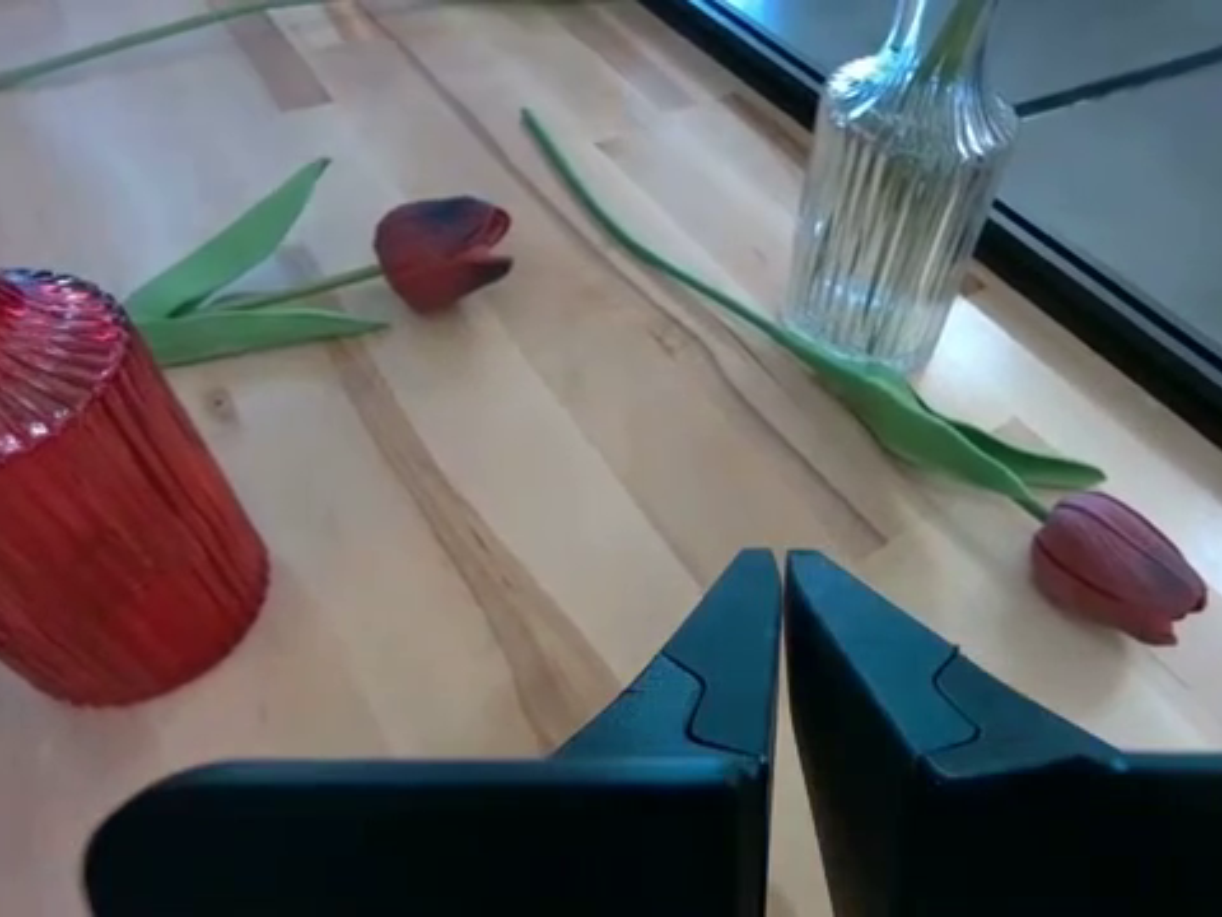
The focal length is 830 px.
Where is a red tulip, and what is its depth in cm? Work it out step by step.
Location: (1116, 574)
Edge pixels: (1088, 617), (1150, 524)
Size in pixels = sqrt((1150 - 1088)**2 + (617 - 524)**2) = 112 px
Actual size ~ 3.0 cm
Distance = focal length * actual size / size in pixels = 830 * 3.0 / 112 = 22.2 cm
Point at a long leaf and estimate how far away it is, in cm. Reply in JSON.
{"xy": [922, 436], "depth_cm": 25.2}
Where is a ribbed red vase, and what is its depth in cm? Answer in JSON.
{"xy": [87, 548], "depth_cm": 16.1}
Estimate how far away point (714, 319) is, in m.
0.304
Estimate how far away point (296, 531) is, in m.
0.232
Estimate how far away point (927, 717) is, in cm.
6.3
